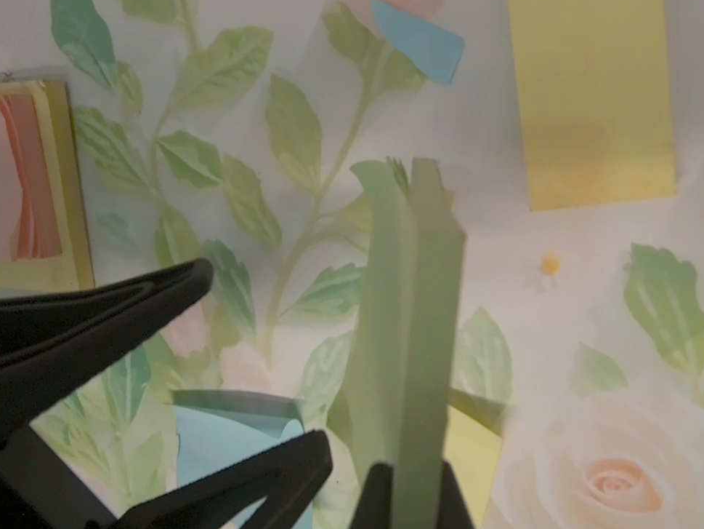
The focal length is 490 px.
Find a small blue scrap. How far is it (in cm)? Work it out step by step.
Pixel: (428, 45)
Edges: (378, 28), (458, 63)
Apparent size = √((458 − 378)² + (63 − 28)²) = 87 px
Physical size ≈ 3.7 cm
Distance from the camera = focal length × physical size ÷ apparent size = 490 × 3.7 ÷ 87 = 20.8 cm
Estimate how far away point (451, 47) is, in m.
0.201
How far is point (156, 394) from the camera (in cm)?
27.0
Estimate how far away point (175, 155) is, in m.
0.242
